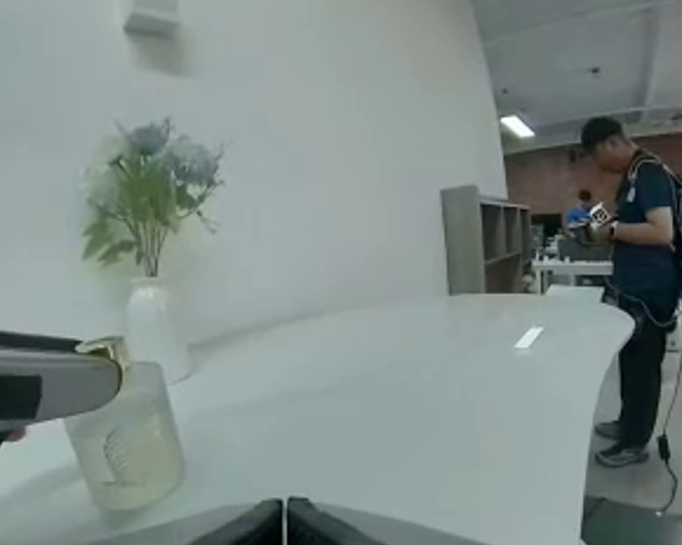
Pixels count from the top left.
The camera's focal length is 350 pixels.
what depth is the spot at (509, 106) at
Use a full sentence.

From where the picture was taken, the spot at (509, 106) is about 421.4cm away.

Report the point-to-point distance between the spot at (598, 440) and the spot at (466, 59). Use a full sentence.

Measured point to point, the spot at (598, 440) and the spot at (466, 59) are 206.3cm apart.

Would you say the spot at (250, 398) or the spot at (469, 315) is farther from the camera? Use a full sentence.

Of the spot at (250, 398) and the spot at (469, 315), the one sitting further away is the spot at (469, 315).

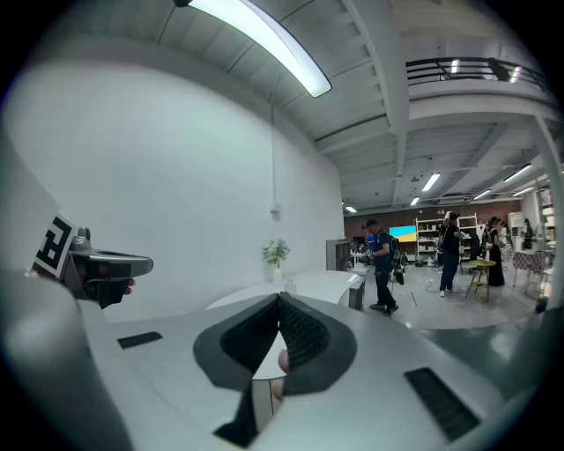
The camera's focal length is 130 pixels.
what depth is the spot at (393, 259) at
Use a full sentence.

From where the picture was taken, the spot at (393, 259) is about 166.5cm away.

Report the point-to-point distance between the spot at (382, 284) and the spot at (357, 203). Use a full sentence.

Measured point to point, the spot at (382, 284) and the spot at (357, 203) are 288.0cm apart.

Would you say the spot at (357, 203) or the spot at (382, 284) is farther from the camera? Use a full sentence.

Of the spot at (357, 203) and the spot at (382, 284), the one sitting further away is the spot at (357, 203).

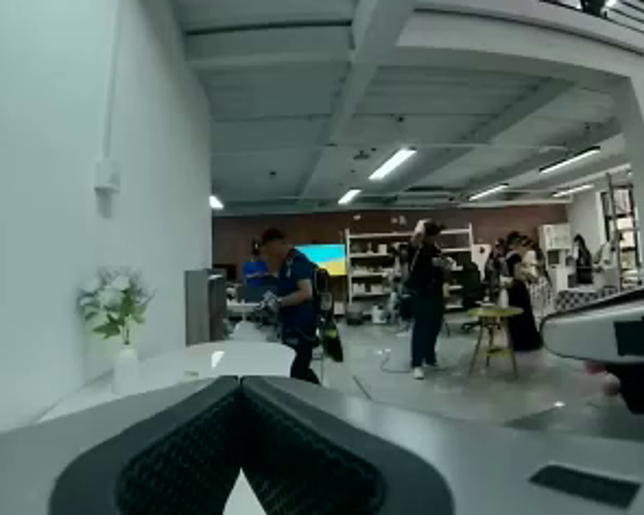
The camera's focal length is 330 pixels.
what depth is the spot at (483, 134) at
Use a full sentence.

From where the picture was taken, the spot at (483, 134) is about 403.8cm away.

Report the point-to-point distance between the spot at (230, 354) and the spot at (483, 134). Use a full sentence.

Measured point to point, the spot at (230, 354) and the spot at (483, 134) are 421.1cm apart.

Would you say the spot at (407, 204) or the spot at (313, 396) is farther from the camera? Use a full sentence.

Of the spot at (407, 204) and the spot at (313, 396), the one sitting further away is the spot at (407, 204).

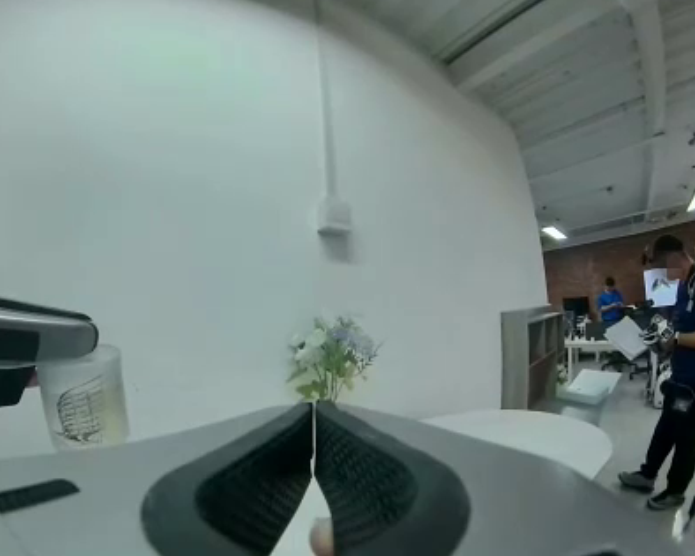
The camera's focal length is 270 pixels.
what depth is the spot at (544, 322) at
Use a full sentence.

From where the picture was taken, the spot at (544, 322) is about 135.9cm away.

Report the point-to-point distance between the spot at (544, 322) and the spot at (179, 396). Use a full sentence.

Measured point to point, the spot at (544, 322) and the spot at (179, 396) are 171.7cm apart.

Would you say the spot at (494, 78) or the spot at (295, 41) is farther from the camera? Use a full sentence.

Of the spot at (494, 78) and the spot at (295, 41), the one sitting further away is the spot at (494, 78).

